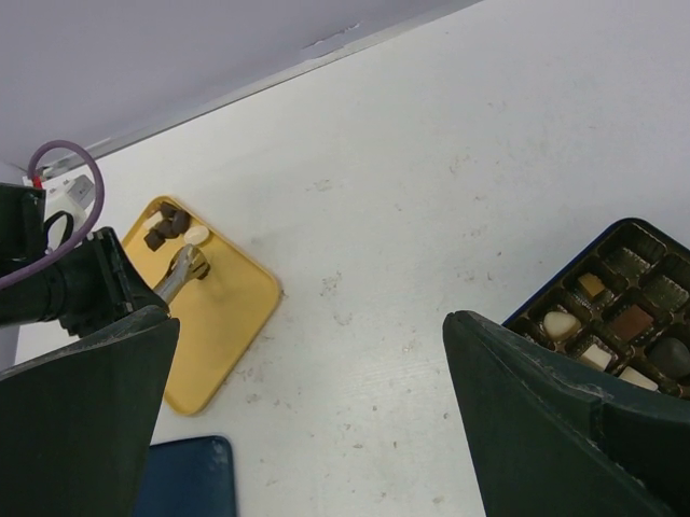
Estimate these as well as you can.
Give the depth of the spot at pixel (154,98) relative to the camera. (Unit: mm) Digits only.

794

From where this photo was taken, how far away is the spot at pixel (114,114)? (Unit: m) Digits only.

0.816

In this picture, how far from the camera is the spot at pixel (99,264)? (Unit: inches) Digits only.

17.3

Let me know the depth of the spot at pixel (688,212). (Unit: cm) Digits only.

47.9

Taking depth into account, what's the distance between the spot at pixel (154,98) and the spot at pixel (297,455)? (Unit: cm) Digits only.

63.2

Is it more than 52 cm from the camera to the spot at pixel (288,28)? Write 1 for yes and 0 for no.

1

